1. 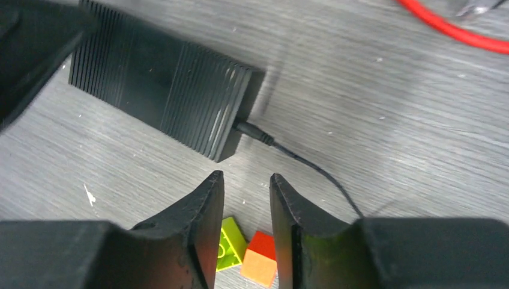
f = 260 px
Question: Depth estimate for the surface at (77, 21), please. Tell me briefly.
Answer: It's roughly 5.3 inches from the lens.

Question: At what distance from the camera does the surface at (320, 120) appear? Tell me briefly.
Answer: Depth: 6.9 inches.

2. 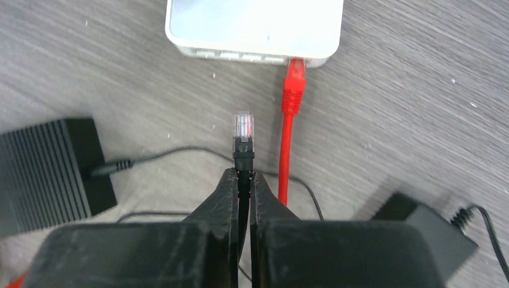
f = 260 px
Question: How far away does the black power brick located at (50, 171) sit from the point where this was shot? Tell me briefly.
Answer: It's 6.3 inches away.

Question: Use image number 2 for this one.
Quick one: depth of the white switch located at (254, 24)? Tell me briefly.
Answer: About 6.0 inches.

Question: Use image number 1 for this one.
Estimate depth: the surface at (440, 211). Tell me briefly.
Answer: I'd say 6.5 inches.

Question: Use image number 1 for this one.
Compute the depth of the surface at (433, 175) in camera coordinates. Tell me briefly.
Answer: Roughly 6.3 inches.

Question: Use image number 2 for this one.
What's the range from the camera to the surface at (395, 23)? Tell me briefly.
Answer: The camera is 6.8 inches from the surface at (395, 23).

